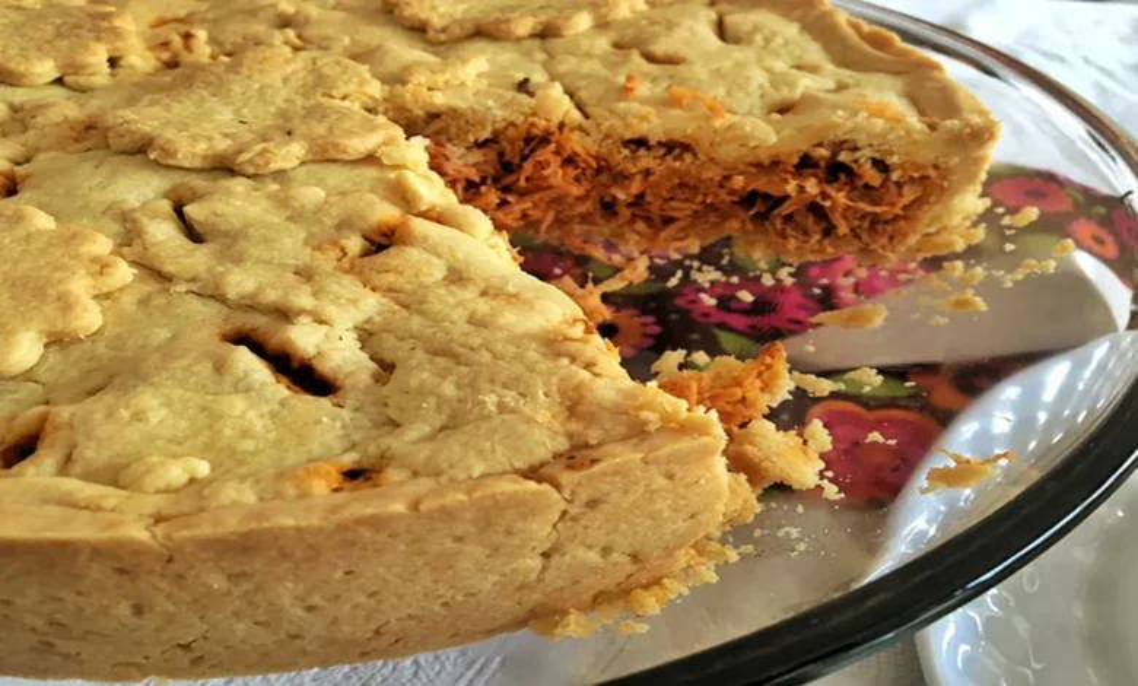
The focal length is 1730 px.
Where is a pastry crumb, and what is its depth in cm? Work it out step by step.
Location: (730, 384)
Opposite edges: (657, 380), (792, 384)
Span in pixels = sqrt((792 - 657)^2 + (384 - 380)^2) = 135 px
Physical span ≈ 2.3 cm
Distance from the camera = focal length * physical span / span in pixels = 1730 * 2.3 / 135 = 29.5 cm
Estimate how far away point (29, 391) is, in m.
0.25
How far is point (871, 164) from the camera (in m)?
0.33
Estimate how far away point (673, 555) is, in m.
0.24
